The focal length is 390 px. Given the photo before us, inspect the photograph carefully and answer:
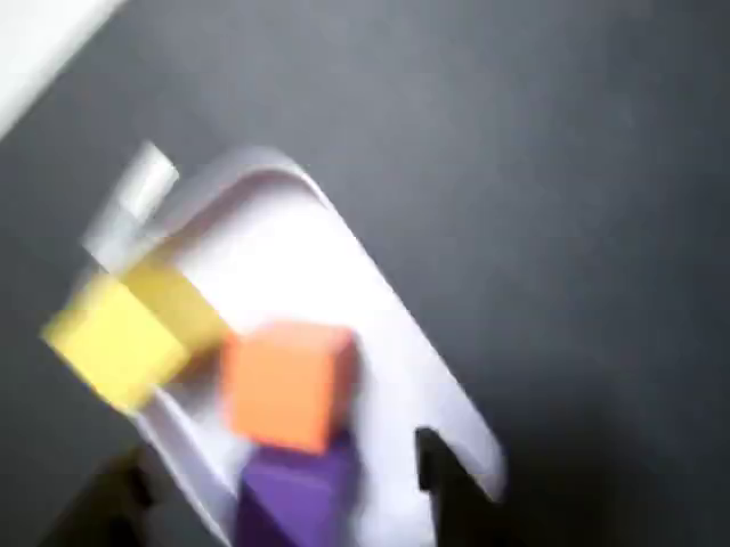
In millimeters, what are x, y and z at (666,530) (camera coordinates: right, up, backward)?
(94, -78, -120)

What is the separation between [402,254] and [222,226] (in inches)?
2.29

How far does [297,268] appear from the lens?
123 millimetres

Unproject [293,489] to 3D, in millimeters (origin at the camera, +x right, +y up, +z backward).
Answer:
(-19, -57, -107)

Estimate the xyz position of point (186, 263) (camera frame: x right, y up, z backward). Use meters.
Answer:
(-0.058, 0.005, -0.130)

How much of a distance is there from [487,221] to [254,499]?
0.102 m

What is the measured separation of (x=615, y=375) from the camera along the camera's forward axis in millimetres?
115

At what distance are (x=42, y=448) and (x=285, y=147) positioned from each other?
0.150 meters

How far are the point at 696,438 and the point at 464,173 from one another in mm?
104

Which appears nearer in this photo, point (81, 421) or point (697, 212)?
point (697, 212)

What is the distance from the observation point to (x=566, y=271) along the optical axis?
0.370ft

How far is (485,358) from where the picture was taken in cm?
11.9

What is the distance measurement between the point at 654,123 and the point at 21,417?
0.774 ft

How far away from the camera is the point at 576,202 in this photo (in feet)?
0.363

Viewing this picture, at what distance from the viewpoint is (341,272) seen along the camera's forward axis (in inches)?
4.75

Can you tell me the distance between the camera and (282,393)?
0.342ft

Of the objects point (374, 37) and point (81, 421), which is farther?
point (81, 421)

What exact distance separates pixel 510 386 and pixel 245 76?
123mm

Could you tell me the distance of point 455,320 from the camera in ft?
0.390

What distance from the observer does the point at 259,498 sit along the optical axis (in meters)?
0.109

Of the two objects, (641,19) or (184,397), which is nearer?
(641,19)
